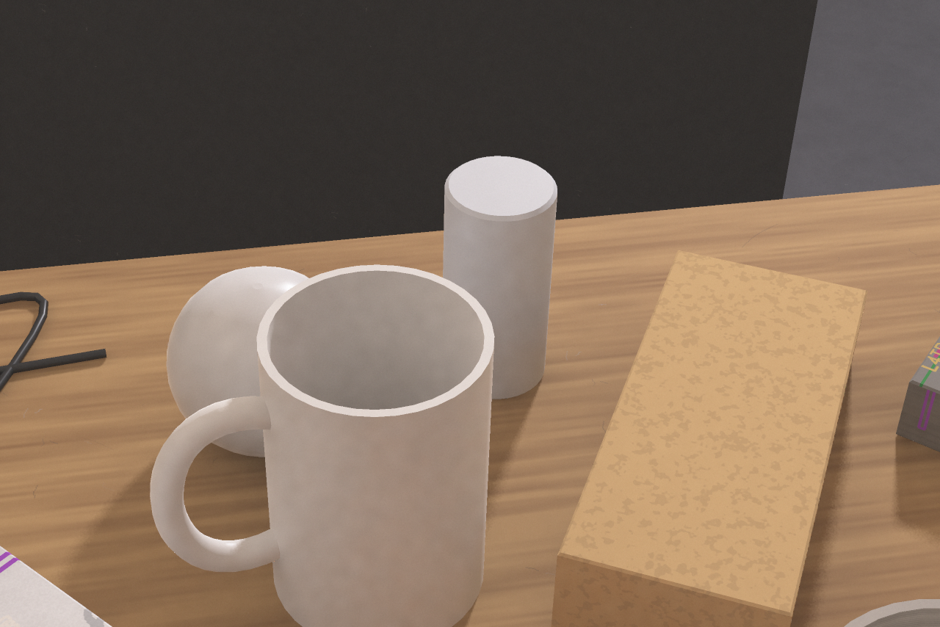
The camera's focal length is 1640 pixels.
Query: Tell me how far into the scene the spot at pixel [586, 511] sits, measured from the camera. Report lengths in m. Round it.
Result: around 0.52 metres
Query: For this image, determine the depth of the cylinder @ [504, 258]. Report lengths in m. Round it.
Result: around 0.57 metres
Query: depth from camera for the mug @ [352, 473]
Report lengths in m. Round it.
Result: around 0.47 metres
